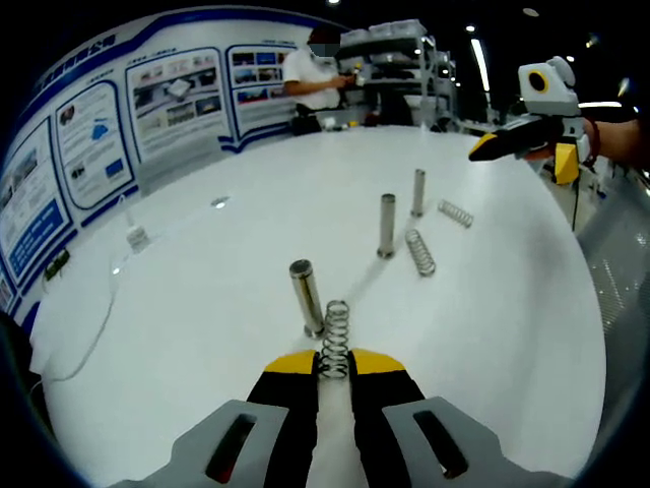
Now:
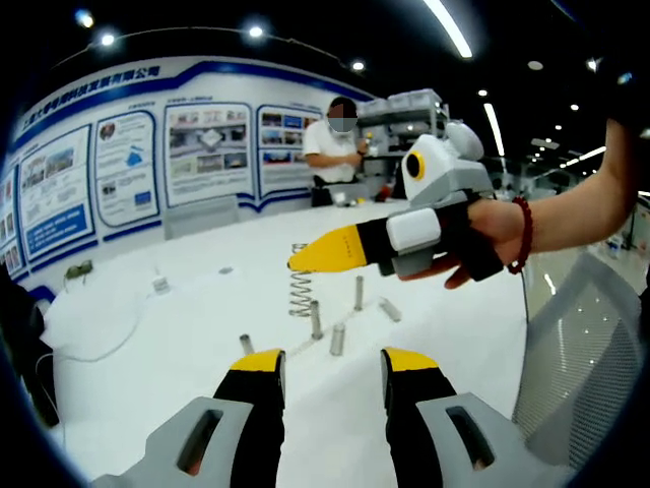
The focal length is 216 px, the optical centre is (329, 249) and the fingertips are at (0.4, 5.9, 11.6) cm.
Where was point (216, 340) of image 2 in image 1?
[219, 282]
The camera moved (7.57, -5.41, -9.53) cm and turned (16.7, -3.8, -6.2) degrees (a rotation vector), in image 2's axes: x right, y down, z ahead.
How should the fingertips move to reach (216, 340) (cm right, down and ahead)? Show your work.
Match in image 1: (219, 282)
Lens distortion: too large to triangulate
Depth ~ 26.3 cm
Right of the camera ~ -16.3 cm
Down from the camera ~ 13.2 cm
From the fingertips = (right, down, depth) - fingertips = (-16.3, 13.2, 26.3) - (0.4, 5.9, 11.6) = (-16.7, 7.3, 14.7) cm
If I closed now, would that point be between the fingertips? no
